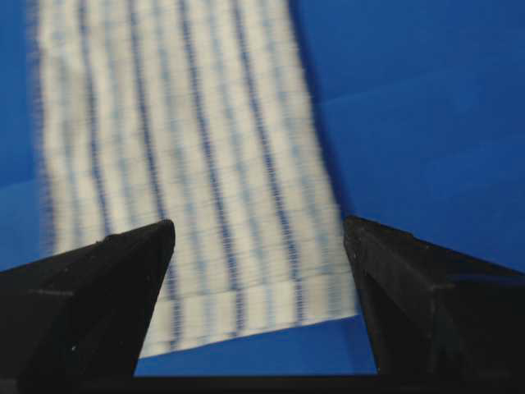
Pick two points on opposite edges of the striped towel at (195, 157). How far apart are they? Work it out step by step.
Physical size: about 13.3 cm
Edges: (42, 187), (314, 134)
Size in the image = sqrt((314 - 42)^2 + (187 - 134)^2) = 277 px
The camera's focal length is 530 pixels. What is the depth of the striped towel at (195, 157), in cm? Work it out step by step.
Depth = focal length * physical size / size in the image = 530 * 13.3 / 277 = 25.4 cm
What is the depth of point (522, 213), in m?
0.215
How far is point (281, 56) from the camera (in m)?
0.252
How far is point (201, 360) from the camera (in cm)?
22.3
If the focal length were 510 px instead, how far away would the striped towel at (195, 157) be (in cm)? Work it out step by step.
Depth = focal length * physical size / size in the image = 510 * 13.3 / 277 = 24.5 cm
